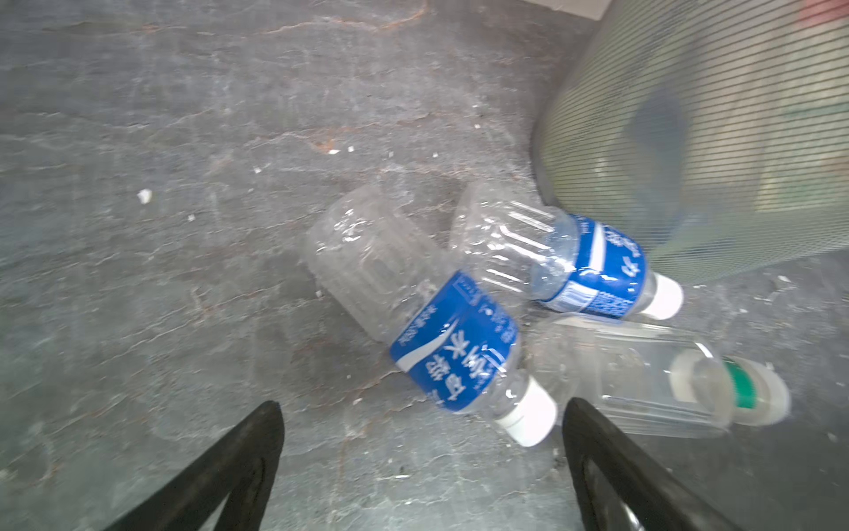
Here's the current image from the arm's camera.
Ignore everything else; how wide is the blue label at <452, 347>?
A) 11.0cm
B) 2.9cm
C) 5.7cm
C
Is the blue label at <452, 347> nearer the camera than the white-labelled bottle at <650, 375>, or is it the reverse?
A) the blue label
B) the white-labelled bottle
A
